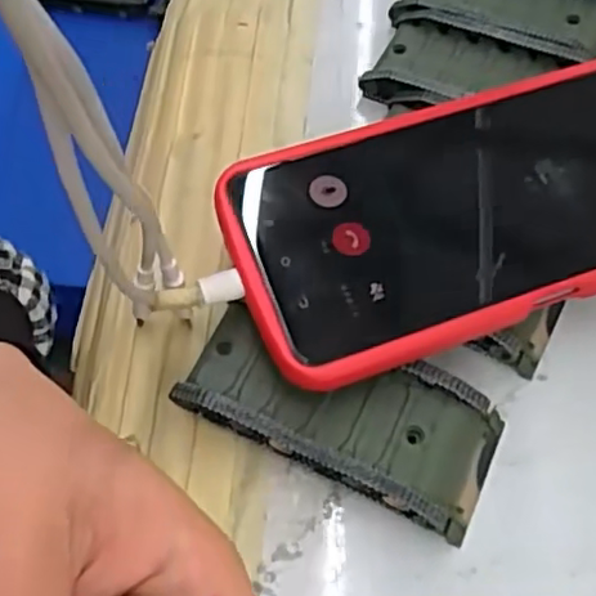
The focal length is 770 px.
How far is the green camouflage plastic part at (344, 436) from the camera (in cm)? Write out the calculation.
Edge pixels: (210, 337), (487, 477)
Physical span ≈ 9.8 cm
Span in the image = √((487 - 210)² + (477 - 337)²) = 310 px
Depth = focal length · physical span / span in the image = 770 · 9.8 / 310 = 24.3 cm
